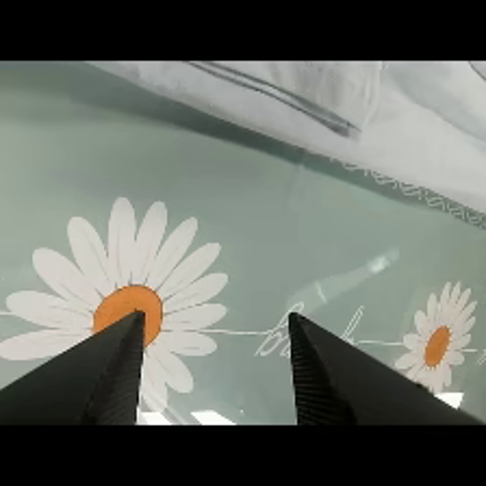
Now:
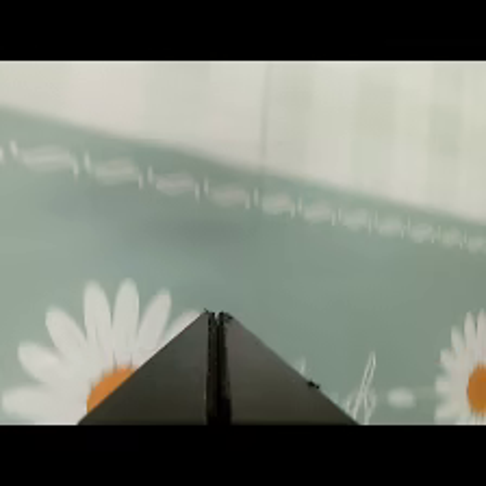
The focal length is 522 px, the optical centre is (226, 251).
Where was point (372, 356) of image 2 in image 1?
[359, 308]
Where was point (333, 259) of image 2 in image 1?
[353, 209]
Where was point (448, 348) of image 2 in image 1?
[423, 309]
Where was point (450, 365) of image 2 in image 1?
[419, 325]
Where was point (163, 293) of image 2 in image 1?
[191, 218]
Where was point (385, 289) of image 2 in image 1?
[389, 246]
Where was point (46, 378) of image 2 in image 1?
[59, 288]
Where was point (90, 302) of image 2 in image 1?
[117, 215]
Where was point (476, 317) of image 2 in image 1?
[454, 285]
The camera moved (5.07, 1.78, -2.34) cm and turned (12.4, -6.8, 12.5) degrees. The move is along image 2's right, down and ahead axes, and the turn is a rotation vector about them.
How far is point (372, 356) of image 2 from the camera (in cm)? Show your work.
Match in image 1: (359, 308)
Lens distortion: small
Without the rotation = (359, 308) rotated by (-12.4, 6.8, -12.5) degrees = (458, 390)
Parallax in x = 458 - 372 = 86 px
Pixels from centre = 458 - 226 = 232 px
Depth = (focal length * move right - pixels from centre * move ahead) / parallax = (522 * 5.07 - 232 * (-2.34)) / 86 = (2646.54 - (-542.88)) / 86 = 3189.42 / 86 = 37.1 cm
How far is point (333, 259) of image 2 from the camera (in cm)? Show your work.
Match in image 1: (353, 209)
Lens distortion: small
Without the rotation = (353, 209) rotated by (-12.4, 6.8, -12.5) degrees = (420, 288)
Parallax in x = 420 - 333 = 87 px
Pixels from centre = 420 - 226 = 194 px
Depth = (focal length * move right - pixels from centre * move ahead) / parallax = (522 * 5.07 - 194 * (-2.34)) / 87 = (2646.54 - (-453.96)) / 87 = 3100.5 / 87 = 35.6 cm
